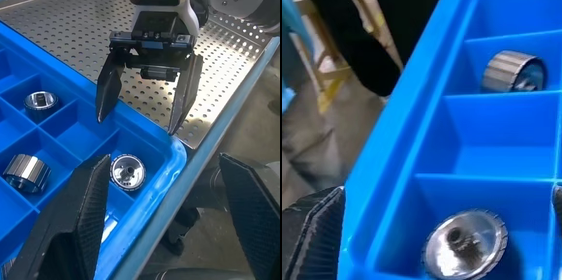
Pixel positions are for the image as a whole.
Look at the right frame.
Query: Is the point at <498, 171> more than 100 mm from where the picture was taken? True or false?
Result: true
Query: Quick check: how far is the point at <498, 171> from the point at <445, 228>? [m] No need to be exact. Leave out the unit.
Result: 0.05
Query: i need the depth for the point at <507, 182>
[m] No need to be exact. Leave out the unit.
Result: 0.14
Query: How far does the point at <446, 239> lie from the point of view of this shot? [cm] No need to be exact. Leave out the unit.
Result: 14
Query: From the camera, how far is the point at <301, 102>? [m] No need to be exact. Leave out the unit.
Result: 0.82
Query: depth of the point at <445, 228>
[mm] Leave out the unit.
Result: 142
